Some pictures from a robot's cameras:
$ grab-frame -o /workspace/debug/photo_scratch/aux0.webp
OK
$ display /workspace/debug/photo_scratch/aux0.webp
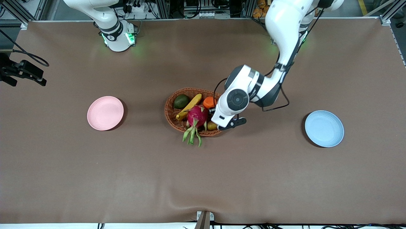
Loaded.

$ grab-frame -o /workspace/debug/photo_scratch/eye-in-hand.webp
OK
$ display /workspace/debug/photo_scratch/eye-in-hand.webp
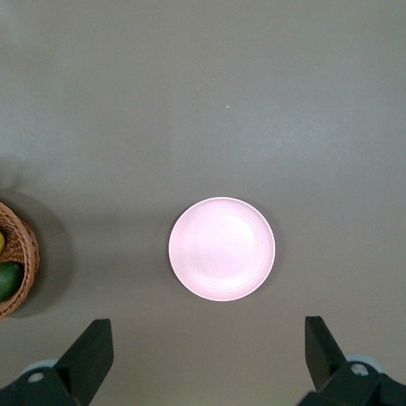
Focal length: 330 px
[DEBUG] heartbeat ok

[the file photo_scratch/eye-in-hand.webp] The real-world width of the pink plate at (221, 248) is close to 19.9 centimetres.
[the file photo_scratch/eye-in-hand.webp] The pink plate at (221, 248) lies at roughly 62.4 centimetres from the camera.
